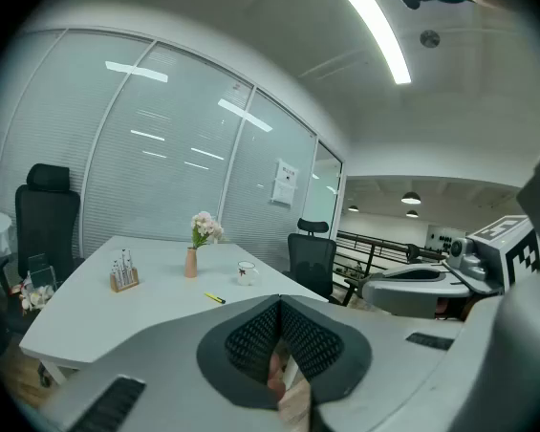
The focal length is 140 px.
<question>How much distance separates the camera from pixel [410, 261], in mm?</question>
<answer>1061</answer>
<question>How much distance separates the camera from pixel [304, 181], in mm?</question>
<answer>1884</answer>
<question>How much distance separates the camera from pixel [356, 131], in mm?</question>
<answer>2516</answer>
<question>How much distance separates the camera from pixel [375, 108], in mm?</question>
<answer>2015</answer>
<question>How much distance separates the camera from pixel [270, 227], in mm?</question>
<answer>1642</answer>
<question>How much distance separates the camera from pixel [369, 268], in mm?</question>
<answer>2050</answer>
